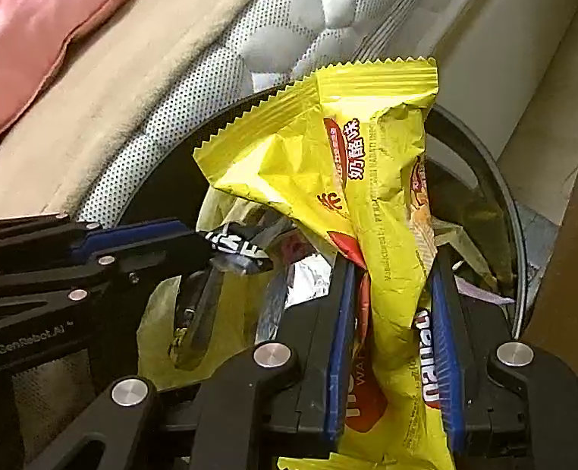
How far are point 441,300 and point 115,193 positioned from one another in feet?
0.70

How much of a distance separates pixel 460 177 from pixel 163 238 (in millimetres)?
140

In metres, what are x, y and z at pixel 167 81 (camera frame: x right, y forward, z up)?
(-0.075, 0.262, 0.086)

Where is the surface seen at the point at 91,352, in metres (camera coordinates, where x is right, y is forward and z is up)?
(-0.104, 0.224, -0.063)

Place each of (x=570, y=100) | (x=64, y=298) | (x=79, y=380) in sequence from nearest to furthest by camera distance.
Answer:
(x=64, y=298) → (x=79, y=380) → (x=570, y=100)

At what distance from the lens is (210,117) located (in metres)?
0.26

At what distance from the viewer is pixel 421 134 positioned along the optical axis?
10.6cm

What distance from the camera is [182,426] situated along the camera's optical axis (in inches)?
2.97

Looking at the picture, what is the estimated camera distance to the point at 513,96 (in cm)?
63.4

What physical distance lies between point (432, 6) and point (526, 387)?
1.351ft

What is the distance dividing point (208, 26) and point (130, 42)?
79 millimetres

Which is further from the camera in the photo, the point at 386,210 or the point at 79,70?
the point at 79,70

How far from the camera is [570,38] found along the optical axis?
732mm

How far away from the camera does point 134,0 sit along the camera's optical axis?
0.35m

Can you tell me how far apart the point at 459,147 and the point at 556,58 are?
0.74 m

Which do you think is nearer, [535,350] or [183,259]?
[535,350]

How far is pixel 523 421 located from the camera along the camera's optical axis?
0.215 feet

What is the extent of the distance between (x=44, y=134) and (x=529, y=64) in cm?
67.4

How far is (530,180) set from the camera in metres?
0.68

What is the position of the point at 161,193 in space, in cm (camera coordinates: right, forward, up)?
(-7.4, 26.5, 2.1)

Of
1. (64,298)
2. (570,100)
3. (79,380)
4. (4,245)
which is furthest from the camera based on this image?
(570,100)

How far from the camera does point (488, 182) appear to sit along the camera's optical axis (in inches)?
7.03

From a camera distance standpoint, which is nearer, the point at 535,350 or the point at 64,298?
the point at 535,350
